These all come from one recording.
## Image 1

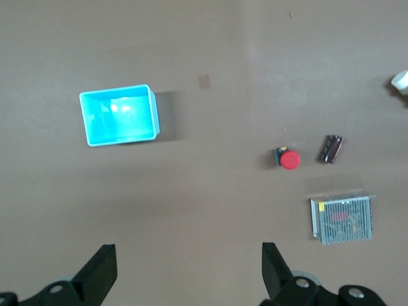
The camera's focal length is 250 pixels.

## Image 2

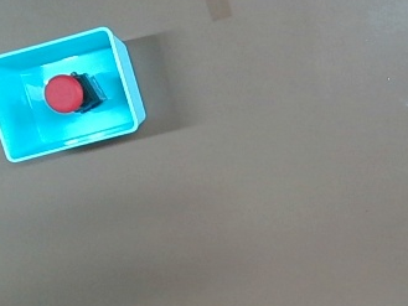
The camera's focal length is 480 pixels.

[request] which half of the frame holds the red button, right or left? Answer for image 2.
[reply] left
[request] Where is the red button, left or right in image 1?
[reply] right
